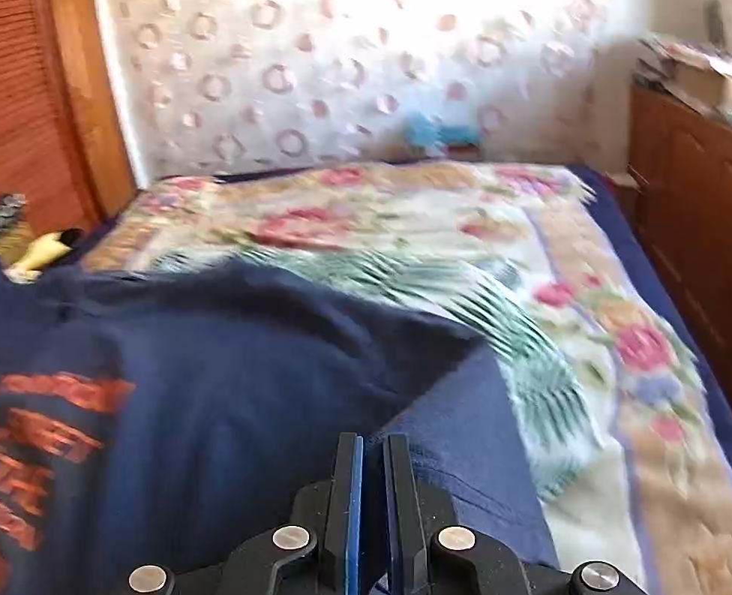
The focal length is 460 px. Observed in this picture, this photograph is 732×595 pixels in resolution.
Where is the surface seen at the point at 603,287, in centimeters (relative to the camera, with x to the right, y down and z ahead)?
(44.1, -2.4, 78.8)

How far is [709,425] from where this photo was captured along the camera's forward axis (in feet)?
1.546

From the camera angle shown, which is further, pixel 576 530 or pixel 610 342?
pixel 610 342

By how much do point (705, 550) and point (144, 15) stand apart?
253.0 cm

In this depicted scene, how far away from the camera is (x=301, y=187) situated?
4.507 ft

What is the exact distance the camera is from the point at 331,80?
1.849 meters

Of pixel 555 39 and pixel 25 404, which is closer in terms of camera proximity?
pixel 25 404

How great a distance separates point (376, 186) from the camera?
130.6cm

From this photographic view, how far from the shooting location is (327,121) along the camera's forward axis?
1.956m

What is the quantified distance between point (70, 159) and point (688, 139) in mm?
1977

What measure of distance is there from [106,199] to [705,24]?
8.065ft

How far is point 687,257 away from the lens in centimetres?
127.0

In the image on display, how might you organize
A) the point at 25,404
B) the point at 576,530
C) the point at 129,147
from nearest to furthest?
the point at 25,404 < the point at 576,530 < the point at 129,147

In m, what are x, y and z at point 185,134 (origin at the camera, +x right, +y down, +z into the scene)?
(-0.880, -0.807, 2.066)

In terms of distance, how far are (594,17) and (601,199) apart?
96.5 cm

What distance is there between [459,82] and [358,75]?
42.1 centimetres

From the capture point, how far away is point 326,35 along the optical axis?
5.704ft

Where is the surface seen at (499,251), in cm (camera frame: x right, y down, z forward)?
(27.7, -9.7, 93.8)

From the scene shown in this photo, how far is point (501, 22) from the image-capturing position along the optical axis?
5.174 ft

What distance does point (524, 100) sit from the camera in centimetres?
172.9

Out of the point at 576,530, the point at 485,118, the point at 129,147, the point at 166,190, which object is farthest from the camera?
the point at 129,147

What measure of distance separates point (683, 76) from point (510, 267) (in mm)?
1096
